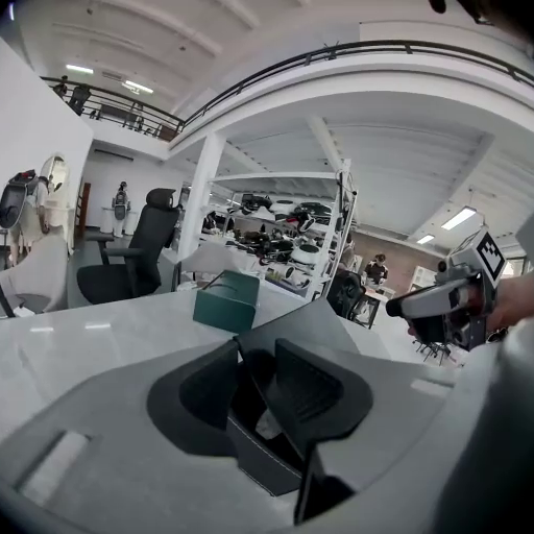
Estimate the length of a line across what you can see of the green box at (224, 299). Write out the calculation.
Actual span ≈ 13.7 cm
Endpoints: (197, 292), (254, 307)
Span in pixels = sqrt((254 - 197)^2 + (307 - 292)^2) = 59 px
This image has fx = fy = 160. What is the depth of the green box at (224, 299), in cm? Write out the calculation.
Distance = focal length * actual span / span in pixels = 160 * 13.7 / 59 = 37.2 cm
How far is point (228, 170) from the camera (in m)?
4.253
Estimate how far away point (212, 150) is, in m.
2.119
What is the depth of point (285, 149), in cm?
254.0
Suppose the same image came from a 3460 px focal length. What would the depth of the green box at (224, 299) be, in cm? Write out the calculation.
Distance = focal length * actual span / span in pixels = 3460 * 13.7 / 59 = 803.4 cm
